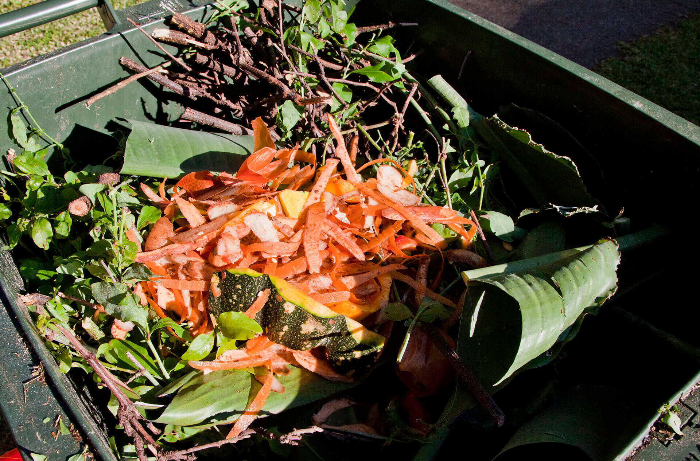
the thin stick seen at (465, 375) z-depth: 50 cm.
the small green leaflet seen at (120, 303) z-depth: 51 cm.
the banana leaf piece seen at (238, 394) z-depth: 52 cm.
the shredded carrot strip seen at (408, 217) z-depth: 56 cm.
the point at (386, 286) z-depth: 56 cm.
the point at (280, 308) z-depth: 50 cm.
